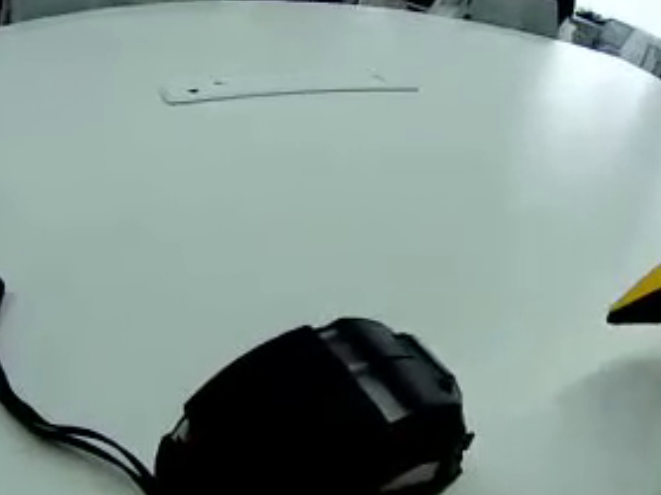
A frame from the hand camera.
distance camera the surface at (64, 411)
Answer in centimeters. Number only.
17.7

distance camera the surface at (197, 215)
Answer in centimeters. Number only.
29.9

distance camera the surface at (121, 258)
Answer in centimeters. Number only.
25.8

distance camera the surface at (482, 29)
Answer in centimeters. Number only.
120.1

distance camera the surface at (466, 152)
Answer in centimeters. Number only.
44.3

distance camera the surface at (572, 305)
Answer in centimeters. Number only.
27.8

